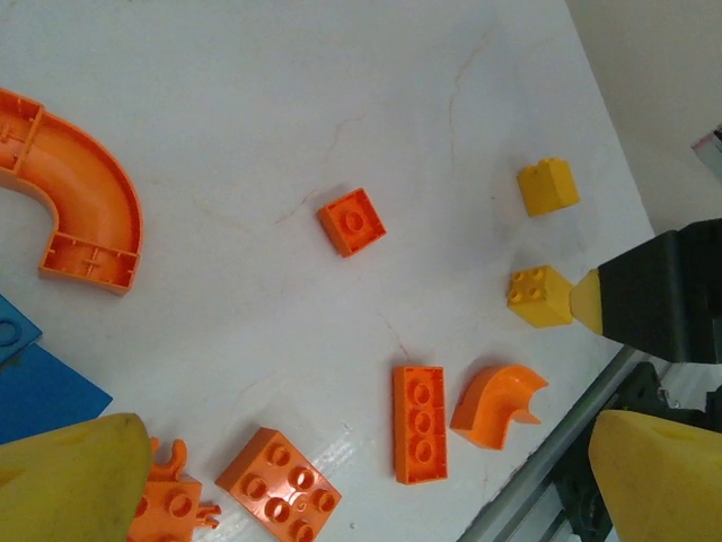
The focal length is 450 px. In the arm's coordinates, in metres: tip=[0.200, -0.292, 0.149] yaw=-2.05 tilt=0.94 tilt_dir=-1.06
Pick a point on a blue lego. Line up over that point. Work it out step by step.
Blue lego: pixel (46, 395)
Spot straight below the gripper: (190, 419)
Gap right in the picture ≈ -0.056 m
Gap up in the picture ≈ 0.009 m
Picture right, in the arm's axes = (cos(yaw), sin(yaw)) = (cos(-2.05), sin(-2.05)) = (-0.461, -0.887)
Picture up, in the arm's axes = (-sin(yaw), cos(yaw)) = (0.887, -0.461)
Move = gap right * picture right + gap up * picture up = -0.056 * (-0.461, -0.887) + 0.009 * (0.887, -0.461) = (0.034, 0.046) m
Goal = tip + move = (0.200, -0.292) + (0.034, 0.046) = (0.234, -0.246) m
Length of the move = sqrt(0.034^2 + 0.046^2) = 0.057 m
Already lined up (within 0.02 m)? 0.057 >= 0.02, so no
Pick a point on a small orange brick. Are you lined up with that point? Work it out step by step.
Small orange brick: pixel (352, 225)
Spot straight below the gripper: (190, 419)
Gap right in the picture ≈ 0.079 m
Gap up in the picture ≈ 0.108 m
Picture right, in the arm's axes = (cos(yaw), sin(yaw)) = (cos(-2.05), sin(-2.05)) = (-0.461, -0.887)
Picture up, in the arm's axes = (-sin(yaw), cos(yaw)) = (0.887, -0.461)
Move = gap right * picture right + gap up * picture up = 0.079 * (-0.461, -0.887) + 0.108 * (0.887, -0.461) = (0.059, -0.120) m
Goal = tip + move = (0.200, -0.292) + (0.059, -0.120) = (0.259, -0.412) m
Length of the move = sqrt(0.059^2 + (-0.120)^2) = 0.134 m
Lined up (within 0.02 m)? 0.134 >= 0.02, so no
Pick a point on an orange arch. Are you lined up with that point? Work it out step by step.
Orange arch: pixel (53, 163)
Spot straight below the gripper: (190, 419)
Gap right in the picture ≈ -0.068 m
Gap up in the picture ≈ 0.100 m
Picture right, in the arm's axes = (cos(yaw), sin(yaw)) = (cos(-2.05), sin(-2.05)) = (-0.461, -0.887)
Picture up, in the arm's axes = (-sin(yaw), cos(yaw)) = (0.887, -0.461)
Move = gap right * picture right + gap up * picture up = -0.068 * (-0.461, -0.887) + 0.100 * (0.887, -0.461) = (0.120, 0.014) m
Goal = tip + move = (0.200, -0.292) + (0.120, 0.014) = (0.320, -0.278) m
Length of the move = sqrt(0.120^2 + 0.014^2) = 0.121 m
Lined up (within 0.02 m)? 0.121 >= 0.02, so no
